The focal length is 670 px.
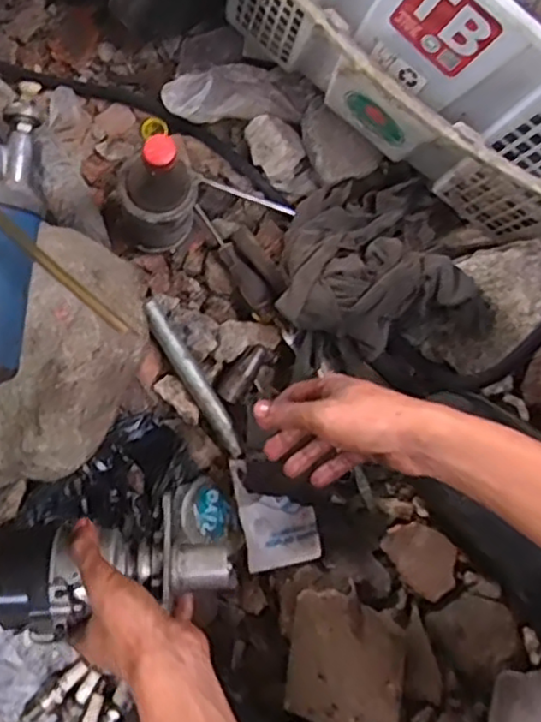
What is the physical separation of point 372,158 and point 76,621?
0.566 metres

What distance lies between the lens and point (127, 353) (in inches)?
20.78

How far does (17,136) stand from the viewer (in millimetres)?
440

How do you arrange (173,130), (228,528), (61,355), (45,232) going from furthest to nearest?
1. (173,130)
2. (228,528)
3. (45,232)
4. (61,355)

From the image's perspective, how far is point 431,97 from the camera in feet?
2.051

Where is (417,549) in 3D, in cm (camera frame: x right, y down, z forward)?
(13.6, 17.3, 69.3)

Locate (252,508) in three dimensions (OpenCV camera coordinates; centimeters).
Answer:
(-2.1, 13.5, 67.4)

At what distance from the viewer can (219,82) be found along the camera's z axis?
0.745 metres

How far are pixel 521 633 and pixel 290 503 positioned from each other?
0.239m

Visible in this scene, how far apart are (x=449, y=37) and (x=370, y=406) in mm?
323

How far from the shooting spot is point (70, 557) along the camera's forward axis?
519mm

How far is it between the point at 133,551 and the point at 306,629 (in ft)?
0.628

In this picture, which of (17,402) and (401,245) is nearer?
(17,402)

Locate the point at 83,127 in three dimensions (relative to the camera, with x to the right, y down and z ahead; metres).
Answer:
(-0.228, -0.284, 0.764)

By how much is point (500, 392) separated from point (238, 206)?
0.348 meters

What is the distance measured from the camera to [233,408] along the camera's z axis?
2.253 ft

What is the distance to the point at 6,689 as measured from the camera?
617mm

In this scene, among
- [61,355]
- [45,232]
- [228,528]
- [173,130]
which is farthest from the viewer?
[173,130]

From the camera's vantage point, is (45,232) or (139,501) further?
(139,501)

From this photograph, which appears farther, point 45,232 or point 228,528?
point 228,528

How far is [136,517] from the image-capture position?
0.655 meters

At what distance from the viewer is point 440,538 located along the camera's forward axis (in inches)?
27.77

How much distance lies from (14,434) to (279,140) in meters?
0.440
